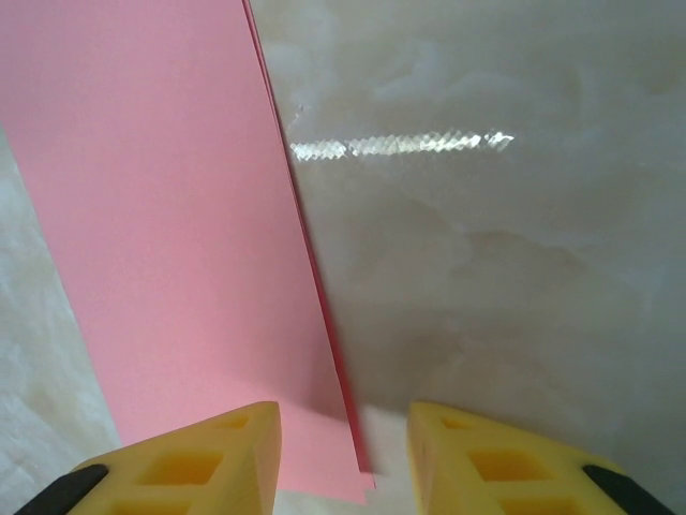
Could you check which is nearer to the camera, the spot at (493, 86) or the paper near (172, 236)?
The spot at (493, 86)

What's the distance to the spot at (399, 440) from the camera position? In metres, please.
0.094 metres

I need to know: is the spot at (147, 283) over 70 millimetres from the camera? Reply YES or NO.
YES

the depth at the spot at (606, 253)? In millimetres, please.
65 millimetres

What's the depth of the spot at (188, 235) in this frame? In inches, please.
4.1 inches

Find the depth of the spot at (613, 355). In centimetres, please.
6.9 centimetres

